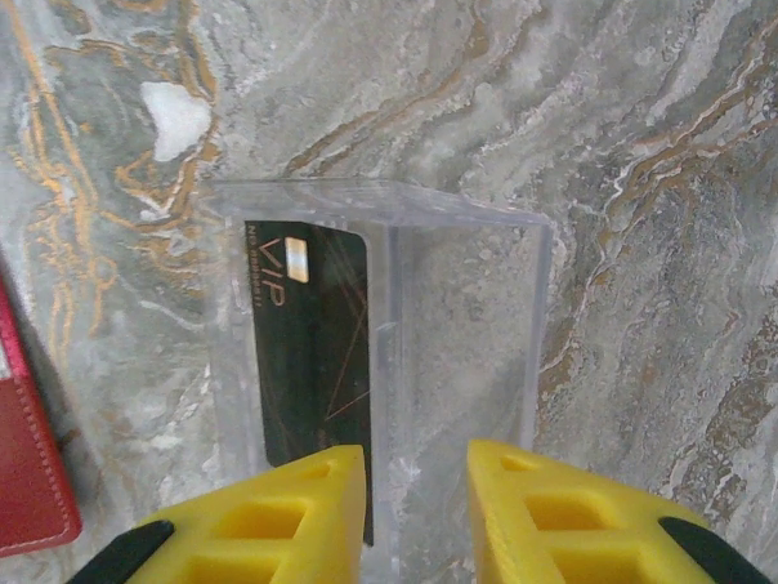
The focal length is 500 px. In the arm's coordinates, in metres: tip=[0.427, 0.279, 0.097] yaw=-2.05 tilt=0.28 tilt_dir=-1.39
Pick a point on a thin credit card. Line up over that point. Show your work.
Thin credit card: at (308, 268)
Spot straight below the gripper: (361, 318)
Offset right in the picture ≈ -0.016 m
Offset up in the picture ≈ 0.025 m
Picture right, in the arm's axes = (cos(yaw), sin(yaw)) = (cos(-2.05), sin(-2.05)) = (-0.461, -0.887)
Picture up, in the arm's axes = (-sin(yaw), cos(yaw)) = (0.887, -0.461)
Move = offset right × picture right + offset up × picture up = -0.016 × (-0.461, -0.887) + 0.025 × (0.887, -0.461) = (0.030, 0.003) m
Target = tip + move = (0.427, 0.279) + (0.030, 0.003) = (0.457, 0.282) m
Length of the move = √(0.030² + 0.003²) = 0.030 m
Lined up before moving (within 0.02 m)? 0.030 ≥ 0.02, so no
